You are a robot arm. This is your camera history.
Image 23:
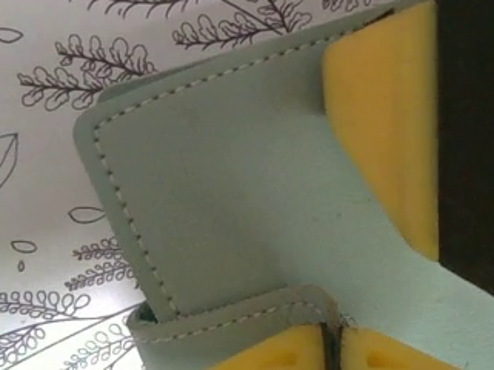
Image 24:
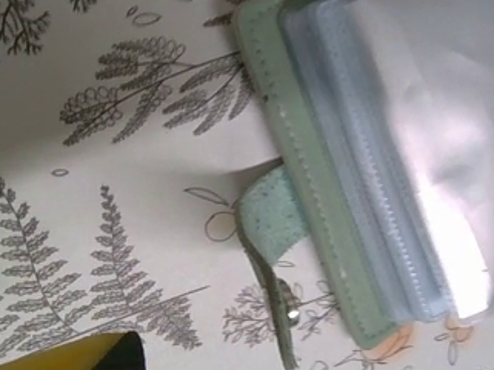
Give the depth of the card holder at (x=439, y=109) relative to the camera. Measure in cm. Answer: 14.5 centimeters
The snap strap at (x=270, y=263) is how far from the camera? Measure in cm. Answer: 15.9 centimeters
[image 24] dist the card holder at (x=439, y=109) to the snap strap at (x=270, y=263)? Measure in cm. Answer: 5.9 centimeters
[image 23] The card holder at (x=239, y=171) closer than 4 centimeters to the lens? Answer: Nope
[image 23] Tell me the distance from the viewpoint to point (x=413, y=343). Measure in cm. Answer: 10.2 centimeters
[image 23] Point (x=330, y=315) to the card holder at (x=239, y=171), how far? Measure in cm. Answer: 2.7 centimeters
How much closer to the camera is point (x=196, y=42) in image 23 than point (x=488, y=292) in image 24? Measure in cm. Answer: 3.7 centimeters
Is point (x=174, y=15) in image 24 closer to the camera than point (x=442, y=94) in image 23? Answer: Nope
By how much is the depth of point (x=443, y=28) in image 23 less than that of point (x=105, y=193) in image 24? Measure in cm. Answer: 7.6 centimeters
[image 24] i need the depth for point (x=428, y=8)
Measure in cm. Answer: 13.8 centimeters
